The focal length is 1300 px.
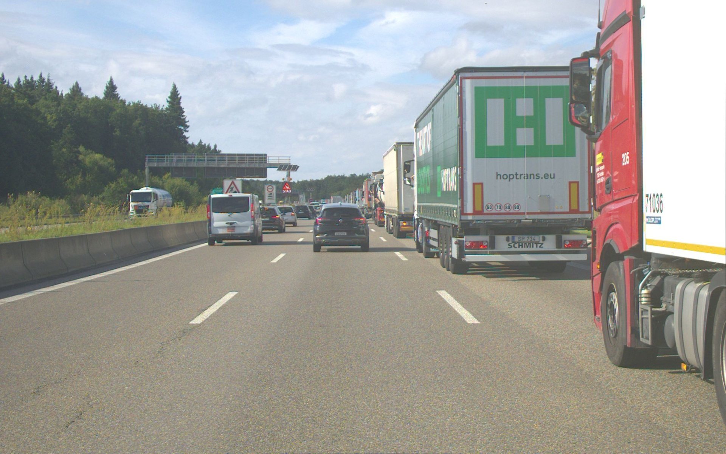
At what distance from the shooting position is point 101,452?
26.0 feet

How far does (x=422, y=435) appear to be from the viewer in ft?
28.2

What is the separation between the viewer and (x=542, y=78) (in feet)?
80.0

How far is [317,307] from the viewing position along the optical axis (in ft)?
62.3

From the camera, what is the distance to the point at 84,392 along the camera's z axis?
1061 centimetres

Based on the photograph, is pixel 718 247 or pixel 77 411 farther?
pixel 77 411

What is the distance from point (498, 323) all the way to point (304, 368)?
16.4ft

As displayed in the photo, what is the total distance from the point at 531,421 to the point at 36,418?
354 cm

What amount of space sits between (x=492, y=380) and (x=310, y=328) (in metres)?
4.93

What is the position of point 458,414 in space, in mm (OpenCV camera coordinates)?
(719, 1392, 9477)

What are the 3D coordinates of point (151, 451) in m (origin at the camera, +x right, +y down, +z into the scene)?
(-1.29, 1.41, 7.99)

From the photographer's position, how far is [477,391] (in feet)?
35.0

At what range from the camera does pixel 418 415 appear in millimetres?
9391

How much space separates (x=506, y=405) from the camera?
981 cm

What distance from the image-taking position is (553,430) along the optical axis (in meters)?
8.73

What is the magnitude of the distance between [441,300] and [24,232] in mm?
14300

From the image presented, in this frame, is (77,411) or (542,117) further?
(542,117)

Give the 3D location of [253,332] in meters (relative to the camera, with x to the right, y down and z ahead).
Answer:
(-1.28, 1.31, 15.53)

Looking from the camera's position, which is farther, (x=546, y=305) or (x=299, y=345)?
(x=546, y=305)

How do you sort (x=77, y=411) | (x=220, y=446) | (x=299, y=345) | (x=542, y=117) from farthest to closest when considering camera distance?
(x=542, y=117) → (x=299, y=345) → (x=77, y=411) → (x=220, y=446)

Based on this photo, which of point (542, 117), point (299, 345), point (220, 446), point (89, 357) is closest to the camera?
point (220, 446)

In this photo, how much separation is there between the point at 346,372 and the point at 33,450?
4070 mm

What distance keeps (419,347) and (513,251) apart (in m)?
11.0
